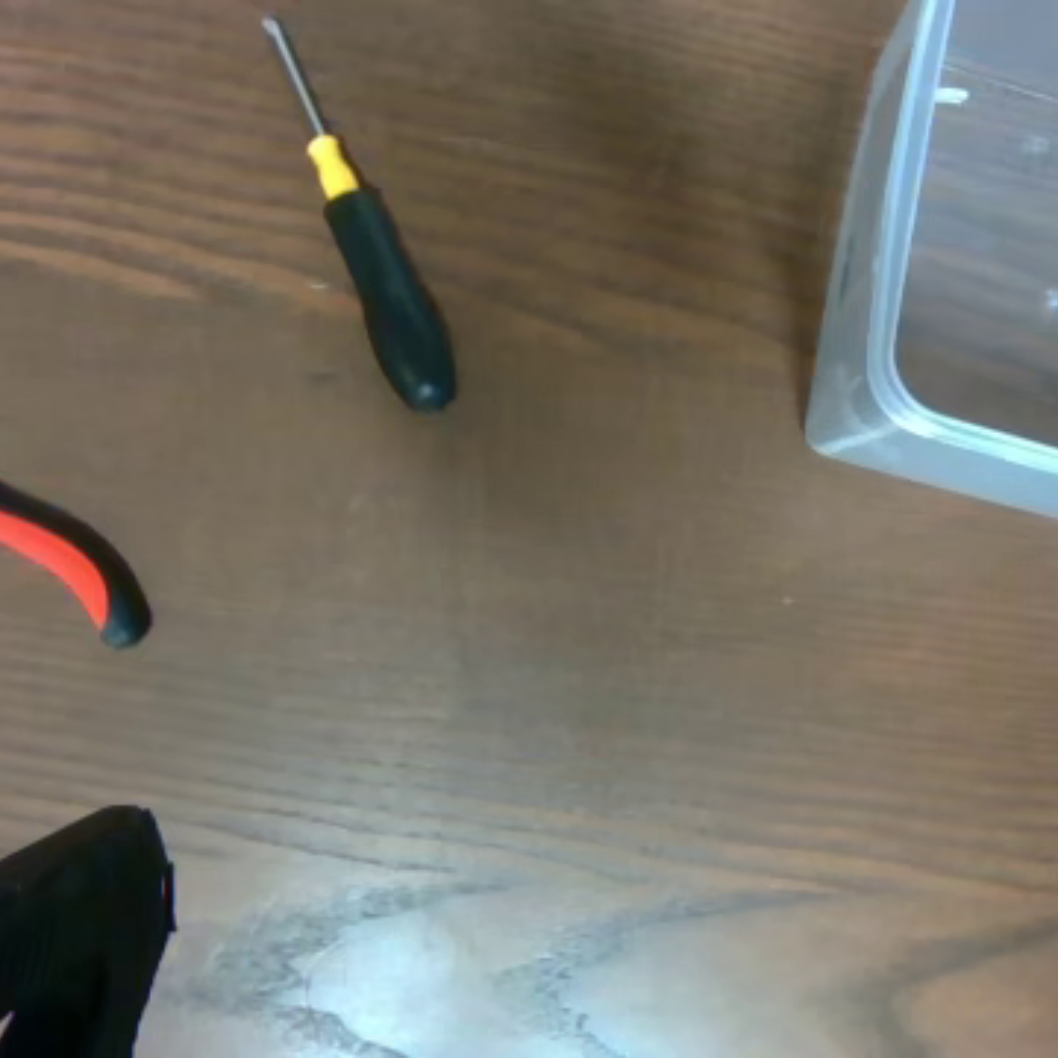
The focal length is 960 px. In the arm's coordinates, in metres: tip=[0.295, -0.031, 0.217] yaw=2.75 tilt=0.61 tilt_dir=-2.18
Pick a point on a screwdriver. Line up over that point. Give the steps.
Screwdriver: at (404, 321)
Where the gripper would land: (528, 723)
Error right in the image ~ -0.045 m
Error up in the image ~ 0.131 m
Image right, in the arm's axes = (cos(yaw), sin(yaw)) = (cos(2.75), sin(2.75)) = (-0.924, 0.382)
Image up, in the arm's axes = (-sin(yaw), cos(yaw)) = (-0.382, -0.924)
Move = error right * image right + error up * image up = -0.045 * (-0.924, 0.382) + 0.131 * (-0.382, -0.924) = (-0.008, -0.138) m
New position = tip + move = (0.295, -0.031) + (-0.008, -0.138) = (0.287, -0.169) m
Length of the move = sqrt((-0.008)**2 + (-0.138)**2) = 0.138 m
Already lined up (within 0.02 m)? 0.138 >= 0.02, so no
